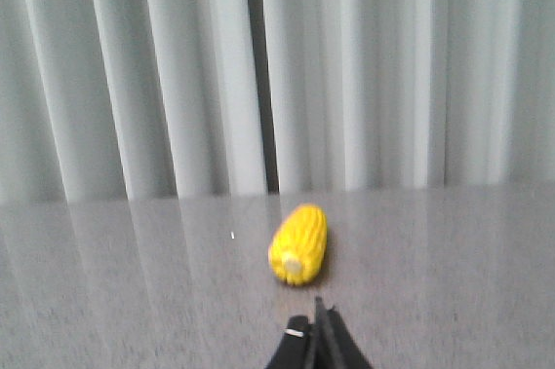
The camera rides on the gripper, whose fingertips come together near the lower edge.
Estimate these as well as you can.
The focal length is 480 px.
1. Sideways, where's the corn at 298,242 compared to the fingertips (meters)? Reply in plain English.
Relative to the jaws, the side-to-side position of the corn at 298,242 is 0.014m left.
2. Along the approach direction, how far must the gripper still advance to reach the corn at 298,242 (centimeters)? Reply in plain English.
Only counting the approach direction, the corn at 298,242 is forward of the fingertip plane by 31.6cm.
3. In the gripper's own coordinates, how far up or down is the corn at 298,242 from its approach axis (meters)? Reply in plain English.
The gripper's vertical error to the corn at 298,242, expressed in its own frame, is 0.108m down.
